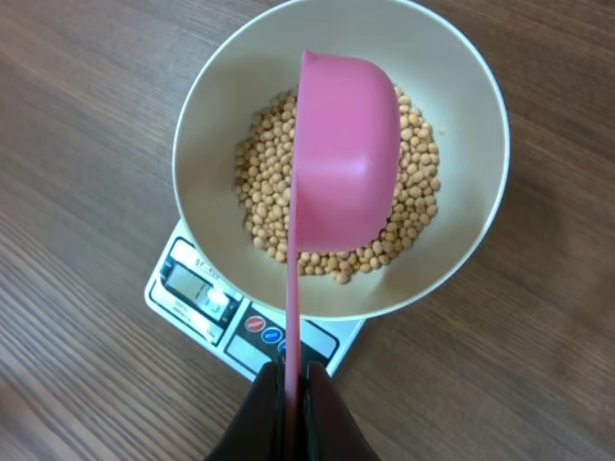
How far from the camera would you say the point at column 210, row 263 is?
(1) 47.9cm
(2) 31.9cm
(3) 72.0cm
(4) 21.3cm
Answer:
(4) 21.3cm
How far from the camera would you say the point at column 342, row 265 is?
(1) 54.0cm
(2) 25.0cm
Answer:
(2) 25.0cm
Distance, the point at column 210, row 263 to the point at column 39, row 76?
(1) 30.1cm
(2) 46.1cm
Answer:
(1) 30.1cm
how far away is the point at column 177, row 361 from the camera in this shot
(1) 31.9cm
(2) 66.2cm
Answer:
(1) 31.9cm
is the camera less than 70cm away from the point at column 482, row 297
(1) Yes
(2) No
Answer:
(1) Yes
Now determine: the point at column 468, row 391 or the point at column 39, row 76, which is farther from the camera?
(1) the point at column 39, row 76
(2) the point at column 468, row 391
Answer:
(1) the point at column 39, row 76
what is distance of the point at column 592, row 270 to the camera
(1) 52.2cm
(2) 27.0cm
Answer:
(2) 27.0cm
